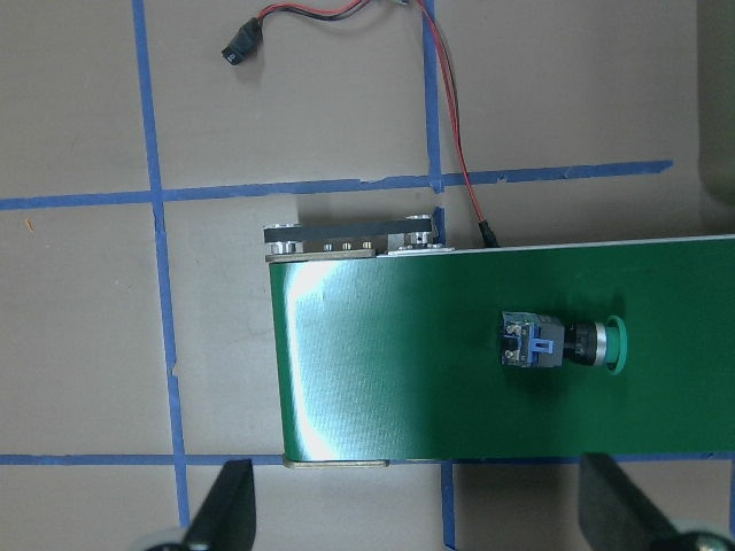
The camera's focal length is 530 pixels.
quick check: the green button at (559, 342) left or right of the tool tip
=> right
